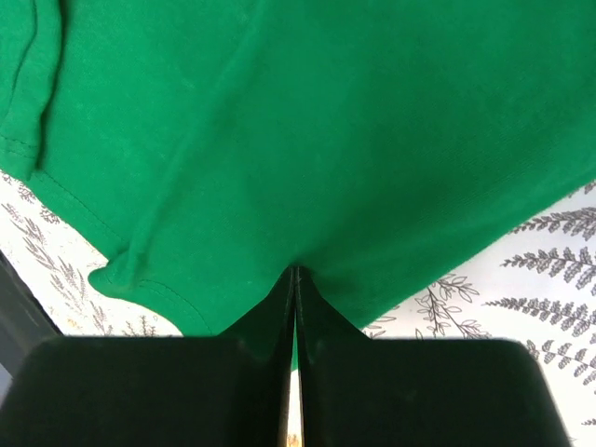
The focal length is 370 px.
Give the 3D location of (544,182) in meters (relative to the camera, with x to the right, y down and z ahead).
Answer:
(0.067, -0.012, 0.098)

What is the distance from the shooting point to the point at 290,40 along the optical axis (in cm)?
10.3

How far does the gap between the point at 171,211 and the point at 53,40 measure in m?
0.07

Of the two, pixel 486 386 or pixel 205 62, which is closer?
pixel 486 386

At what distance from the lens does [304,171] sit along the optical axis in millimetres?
123

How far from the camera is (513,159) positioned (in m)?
0.10

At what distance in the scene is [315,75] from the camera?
4.16 inches

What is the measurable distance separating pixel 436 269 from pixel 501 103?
0.189 feet

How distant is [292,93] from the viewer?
0.363 ft

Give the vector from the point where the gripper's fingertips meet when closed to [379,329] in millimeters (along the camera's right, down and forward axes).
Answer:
(35, 23, 4)

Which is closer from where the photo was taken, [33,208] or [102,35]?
[102,35]

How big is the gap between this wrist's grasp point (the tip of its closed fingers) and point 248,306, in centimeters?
3.4

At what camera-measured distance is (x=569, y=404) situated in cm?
13.9

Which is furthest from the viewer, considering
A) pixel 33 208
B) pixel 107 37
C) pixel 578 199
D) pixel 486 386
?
pixel 33 208

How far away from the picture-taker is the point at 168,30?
0.379ft

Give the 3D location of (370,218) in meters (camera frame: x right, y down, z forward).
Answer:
(0.024, -0.003, 0.123)

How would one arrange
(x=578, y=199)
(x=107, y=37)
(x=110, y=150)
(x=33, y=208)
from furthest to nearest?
1. (x=33, y=208)
2. (x=110, y=150)
3. (x=107, y=37)
4. (x=578, y=199)

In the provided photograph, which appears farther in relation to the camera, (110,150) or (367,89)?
(110,150)

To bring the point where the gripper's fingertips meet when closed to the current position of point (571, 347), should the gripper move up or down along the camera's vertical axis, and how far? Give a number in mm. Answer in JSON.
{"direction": "down", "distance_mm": 23}

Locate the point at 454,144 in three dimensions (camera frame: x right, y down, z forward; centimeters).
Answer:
(4.4, -2.3, 10.2)

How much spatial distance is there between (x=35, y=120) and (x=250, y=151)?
0.337ft

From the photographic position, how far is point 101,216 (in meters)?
0.18

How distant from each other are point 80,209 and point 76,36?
8.2cm

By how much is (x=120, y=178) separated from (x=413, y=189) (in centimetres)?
12.3

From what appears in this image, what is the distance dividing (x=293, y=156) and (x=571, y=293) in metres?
0.10

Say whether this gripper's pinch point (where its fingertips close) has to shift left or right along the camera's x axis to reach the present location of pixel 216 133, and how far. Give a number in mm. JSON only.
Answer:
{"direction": "left", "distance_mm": 27}

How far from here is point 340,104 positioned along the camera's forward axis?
107 mm
